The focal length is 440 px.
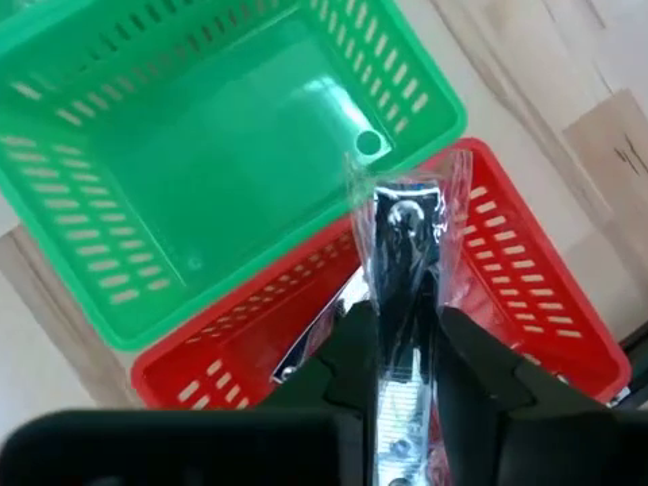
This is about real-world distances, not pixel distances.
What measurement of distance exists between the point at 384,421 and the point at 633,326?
18.8 cm

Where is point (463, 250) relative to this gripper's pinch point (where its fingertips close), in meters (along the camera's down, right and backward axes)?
(-0.015, 0.048, -0.102)

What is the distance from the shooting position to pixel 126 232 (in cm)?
20.1

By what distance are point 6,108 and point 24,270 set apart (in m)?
0.078

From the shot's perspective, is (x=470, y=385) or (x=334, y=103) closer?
(x=470, y=385)

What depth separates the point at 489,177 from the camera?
16.0 cm

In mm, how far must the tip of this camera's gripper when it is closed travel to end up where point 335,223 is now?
58

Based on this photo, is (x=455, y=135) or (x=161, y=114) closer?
(x=455, y=135)

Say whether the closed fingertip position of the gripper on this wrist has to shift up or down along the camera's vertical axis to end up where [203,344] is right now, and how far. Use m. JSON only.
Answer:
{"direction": "down", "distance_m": 0.024}

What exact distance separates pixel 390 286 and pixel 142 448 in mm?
64

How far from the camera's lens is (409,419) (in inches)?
3.78

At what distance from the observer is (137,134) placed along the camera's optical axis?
0.213 metres

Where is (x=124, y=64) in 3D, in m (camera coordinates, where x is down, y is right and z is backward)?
(-0.075, -0.083, -0.192)

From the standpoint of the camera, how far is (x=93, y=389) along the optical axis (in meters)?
0.215

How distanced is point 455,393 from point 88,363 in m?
0.194

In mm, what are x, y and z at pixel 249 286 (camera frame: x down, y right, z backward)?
(15, -26, -157)

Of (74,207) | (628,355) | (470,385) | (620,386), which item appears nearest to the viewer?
(470,385)

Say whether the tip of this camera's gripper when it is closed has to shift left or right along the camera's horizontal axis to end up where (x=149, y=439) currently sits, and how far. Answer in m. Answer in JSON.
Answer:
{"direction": "left", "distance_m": 0.035}

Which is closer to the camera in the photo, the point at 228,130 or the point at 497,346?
the point at 497,346

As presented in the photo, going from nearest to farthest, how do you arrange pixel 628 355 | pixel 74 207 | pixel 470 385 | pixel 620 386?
pixel 470 385 → pixel 620 386 → pixel 74 207 → pixel 628 355

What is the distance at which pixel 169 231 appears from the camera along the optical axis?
213 mm

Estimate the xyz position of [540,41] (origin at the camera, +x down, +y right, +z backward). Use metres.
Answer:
(-0.104, 0.111, -0.216)

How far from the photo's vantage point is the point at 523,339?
0.208m

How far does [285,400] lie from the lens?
6.1cm

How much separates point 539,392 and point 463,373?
1.5cm

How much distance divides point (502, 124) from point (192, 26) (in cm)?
15.2

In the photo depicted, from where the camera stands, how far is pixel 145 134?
0.699ft
